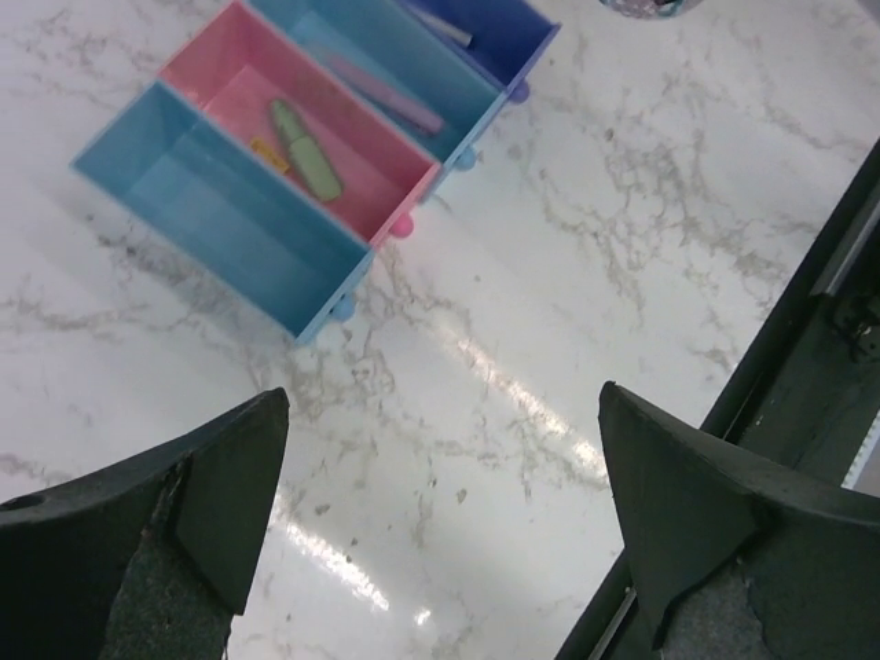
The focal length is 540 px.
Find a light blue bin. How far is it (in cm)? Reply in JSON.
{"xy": [160, 158], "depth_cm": 38.0}
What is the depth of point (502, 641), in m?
0.41
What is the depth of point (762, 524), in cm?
7.2
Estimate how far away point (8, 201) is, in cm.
35.6
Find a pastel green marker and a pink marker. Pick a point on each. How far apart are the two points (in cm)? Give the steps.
Pastel green marker: pixel (307, 157), depth ≈ 39.4 cm
Pink marker: pixel (429, 123), depth ≈ 41.3 cm
Offset across the image ≈ 9.5 cm
Depth offset = 41.3 − 39.4 = 1.9 cm
Straight-line distance = √(offset across the image² + depth offset²) = √(9.5² + 1.9²) = 9.7 cm
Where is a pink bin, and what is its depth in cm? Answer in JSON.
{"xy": [239, 65], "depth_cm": 39.4}
